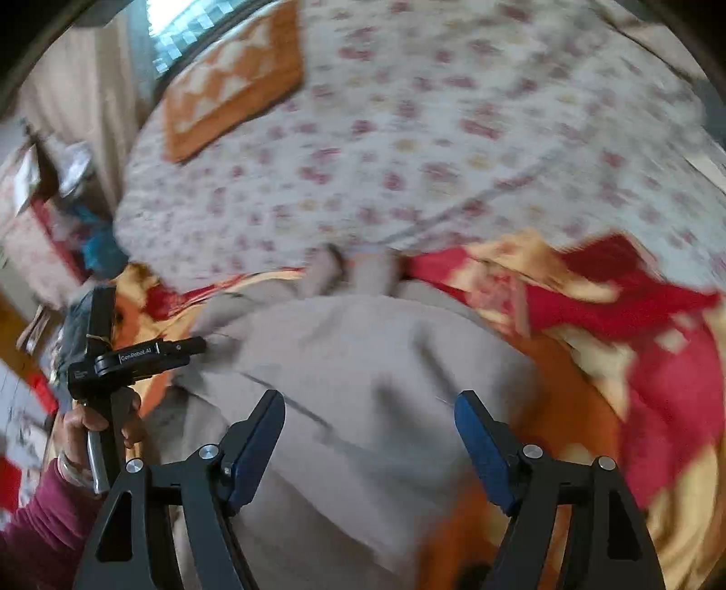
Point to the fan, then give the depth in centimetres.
I don't see the fan anywhere in the frame.
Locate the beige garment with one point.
(363, 354)
